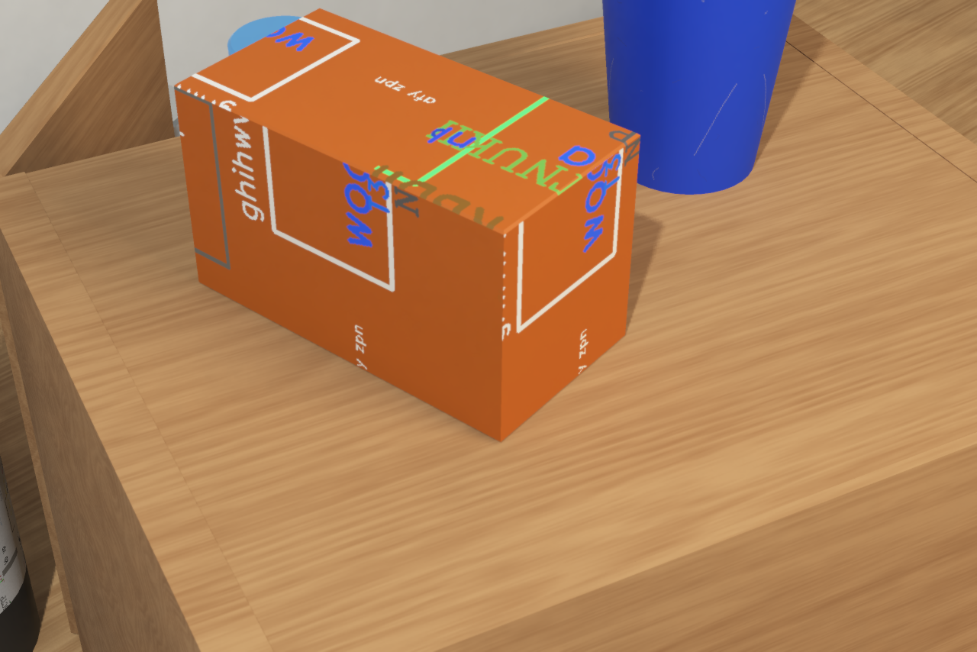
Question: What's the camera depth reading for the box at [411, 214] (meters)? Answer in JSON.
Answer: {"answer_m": 0.459}

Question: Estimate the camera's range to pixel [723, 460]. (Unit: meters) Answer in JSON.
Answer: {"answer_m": 0.480}

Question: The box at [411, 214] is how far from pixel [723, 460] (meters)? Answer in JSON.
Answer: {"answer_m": 0.118}

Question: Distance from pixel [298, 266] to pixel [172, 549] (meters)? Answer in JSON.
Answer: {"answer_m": 0.102}

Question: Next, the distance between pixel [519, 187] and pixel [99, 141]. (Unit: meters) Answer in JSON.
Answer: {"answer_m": 0.290}

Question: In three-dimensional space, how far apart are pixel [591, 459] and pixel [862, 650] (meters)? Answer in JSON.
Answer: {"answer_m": 0.121}

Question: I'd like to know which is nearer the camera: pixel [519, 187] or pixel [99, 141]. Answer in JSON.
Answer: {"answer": "pixel [519, 187]"}

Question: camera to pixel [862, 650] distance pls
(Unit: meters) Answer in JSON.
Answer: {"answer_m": 0.526}

